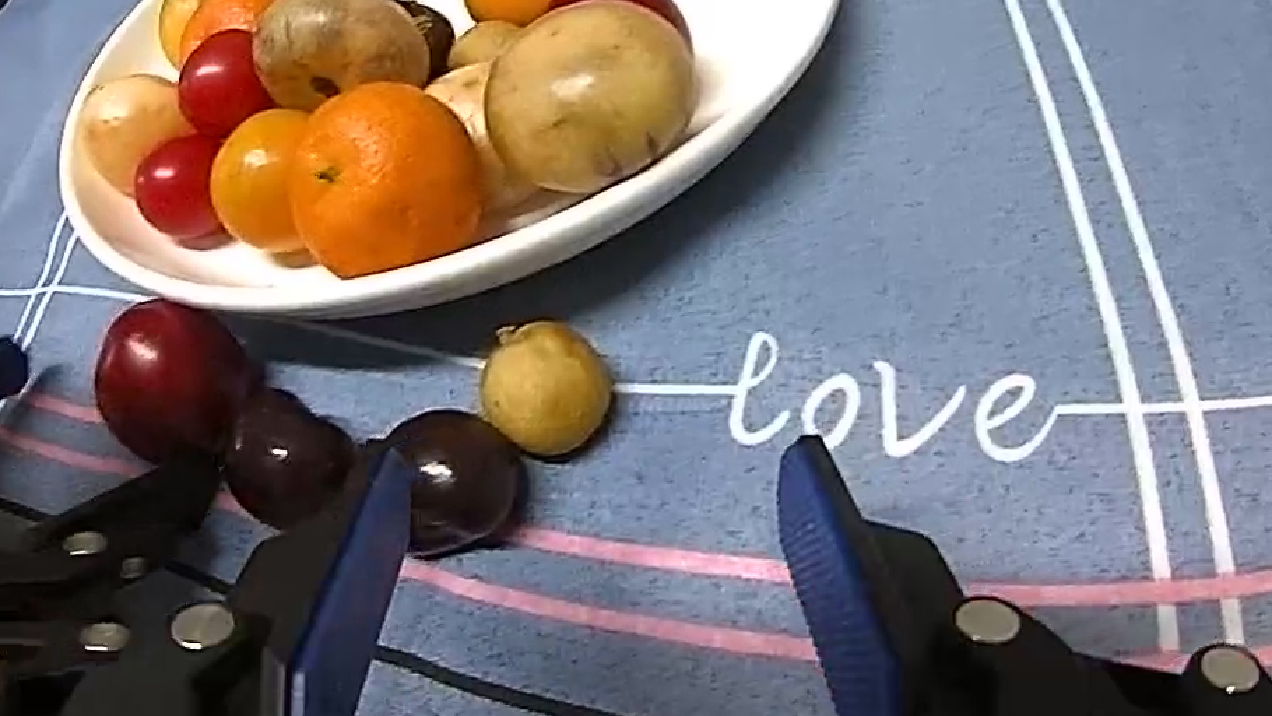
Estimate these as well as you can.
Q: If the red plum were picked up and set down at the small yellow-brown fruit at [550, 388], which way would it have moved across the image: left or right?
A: Right
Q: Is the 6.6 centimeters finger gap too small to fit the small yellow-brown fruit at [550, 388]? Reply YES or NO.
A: NO
